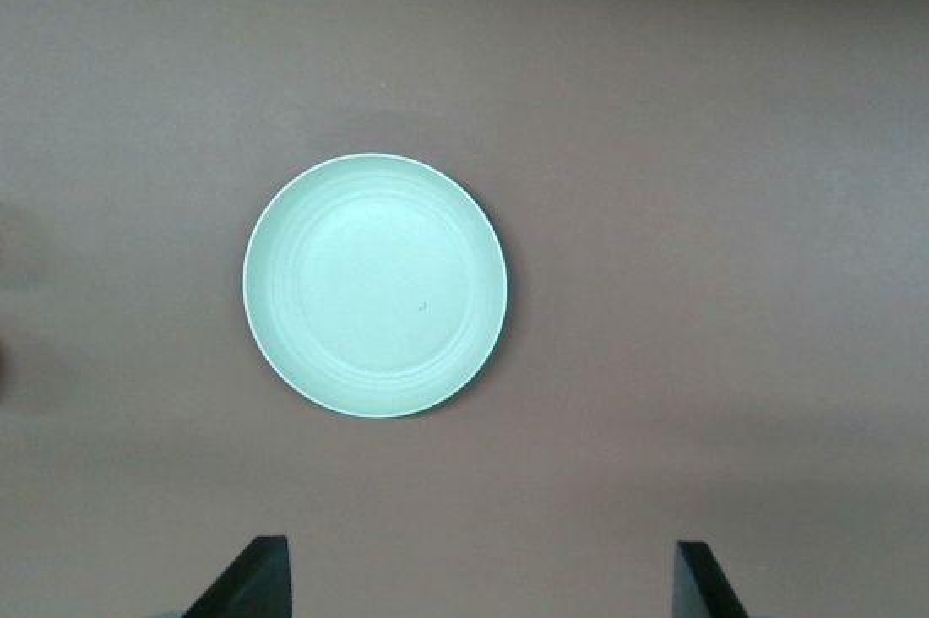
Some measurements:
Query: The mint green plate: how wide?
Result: 22.4cm
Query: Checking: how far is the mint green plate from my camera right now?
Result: 57.6cm
